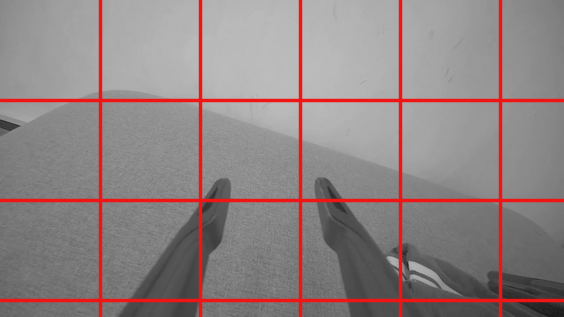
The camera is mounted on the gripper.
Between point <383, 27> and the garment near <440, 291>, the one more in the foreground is the garment near <440, 291>.
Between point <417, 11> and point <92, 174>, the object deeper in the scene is point <417, 11>.
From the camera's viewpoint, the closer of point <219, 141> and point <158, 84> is point <219, 141>.
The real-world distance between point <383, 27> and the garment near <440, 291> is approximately 0.470m.
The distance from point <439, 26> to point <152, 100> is 0.593m.
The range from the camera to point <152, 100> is 0.418m.
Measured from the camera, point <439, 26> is 0.415m away.
